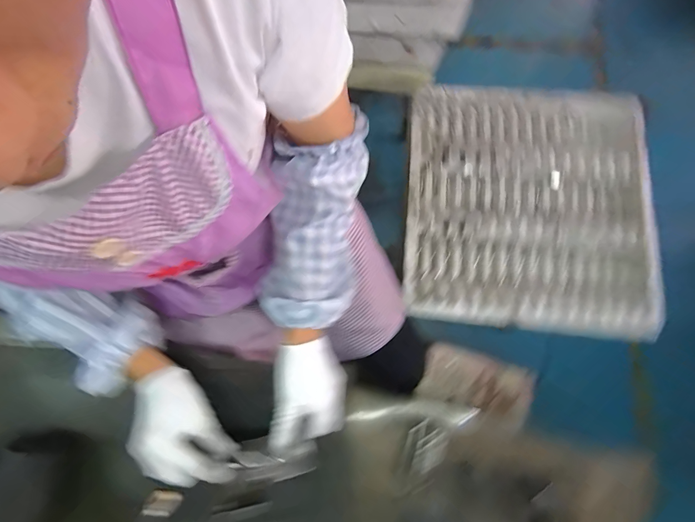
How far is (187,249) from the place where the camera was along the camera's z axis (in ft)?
0.98

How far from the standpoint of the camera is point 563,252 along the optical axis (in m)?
0.75

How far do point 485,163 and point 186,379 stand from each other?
2.447ft

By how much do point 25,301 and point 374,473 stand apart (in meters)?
0.45

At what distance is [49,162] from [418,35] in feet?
2.42

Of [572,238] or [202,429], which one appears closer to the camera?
[202,429]

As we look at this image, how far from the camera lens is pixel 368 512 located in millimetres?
409

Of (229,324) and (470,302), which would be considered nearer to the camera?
(229,324)

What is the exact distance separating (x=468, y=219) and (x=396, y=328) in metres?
0.32

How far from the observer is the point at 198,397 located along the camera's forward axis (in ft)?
1.26

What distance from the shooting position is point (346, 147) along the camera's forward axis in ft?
1.19

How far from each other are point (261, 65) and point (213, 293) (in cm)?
33.4

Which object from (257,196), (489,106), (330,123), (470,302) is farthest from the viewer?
(489,106)

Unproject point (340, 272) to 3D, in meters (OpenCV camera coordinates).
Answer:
(-0.009, 0.015, 0.424)

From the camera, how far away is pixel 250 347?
0.59 m

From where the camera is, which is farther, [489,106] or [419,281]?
[489,106]

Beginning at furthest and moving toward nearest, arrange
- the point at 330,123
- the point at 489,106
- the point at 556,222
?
the point at 489,106 > the point at 556,222 > the point at 330,123

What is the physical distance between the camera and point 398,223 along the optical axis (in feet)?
4.34

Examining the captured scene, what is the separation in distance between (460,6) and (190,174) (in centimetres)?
67.2

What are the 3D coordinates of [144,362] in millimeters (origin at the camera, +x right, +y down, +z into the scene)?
(-236, 118, 384)

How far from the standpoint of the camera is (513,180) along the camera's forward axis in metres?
0.80

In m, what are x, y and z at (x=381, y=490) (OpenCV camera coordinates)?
(0.044, 0.292, 0.420)

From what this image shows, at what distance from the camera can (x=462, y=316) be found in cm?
68.8
